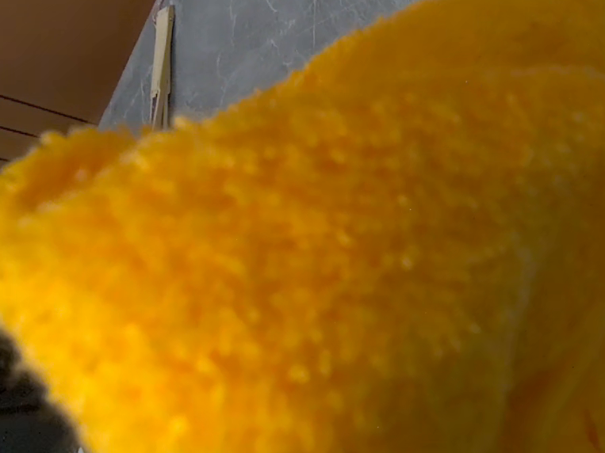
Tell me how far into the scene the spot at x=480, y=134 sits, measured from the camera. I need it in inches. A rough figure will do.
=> 2
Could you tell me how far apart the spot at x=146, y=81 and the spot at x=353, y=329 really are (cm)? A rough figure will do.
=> 62
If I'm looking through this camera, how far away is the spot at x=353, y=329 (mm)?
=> 53
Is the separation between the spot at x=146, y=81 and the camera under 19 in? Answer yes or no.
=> No
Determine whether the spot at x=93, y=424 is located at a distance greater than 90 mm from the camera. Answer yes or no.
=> No
